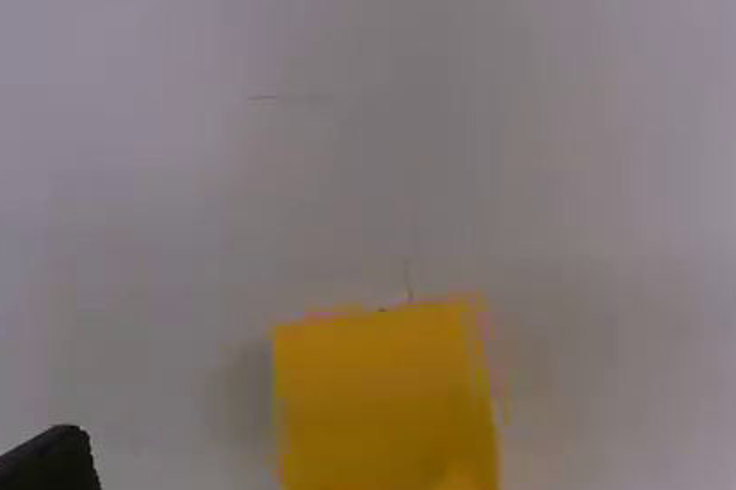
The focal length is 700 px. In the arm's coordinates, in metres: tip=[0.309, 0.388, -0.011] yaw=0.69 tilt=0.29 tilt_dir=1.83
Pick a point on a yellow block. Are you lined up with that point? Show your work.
Yellow block: at (392, 432)
Spot straight below the gripper: (426, 462)
Gap right in the image ≈ -0.005 m
Gap up in the image ≈ 0.005 m
Image right, in the arm's axes = (cos(yaw), sin(yaw)) = (cos(0.69), sin(0.69)) = (0.771, 0.637)
Image up, in the arm's axes = (-sin(yaw), cos(yaw)) = (-0.637, 0.771)
Move = gap right × image right + gap up × image up = -0.005 × (0.771, 0.637) + 0.005 × (-0.637, 0.771) = (-0.007, 0.001) m
Target = tip + move = (0.309, 0.388) + (-0.007, 0.001) = (0.302, 0.389) m
Distance to move = √((-0.007)² + 0.001²) = 0.007 m
Lined up (within 0.02 m)? 0.007 < 0.02, so yes
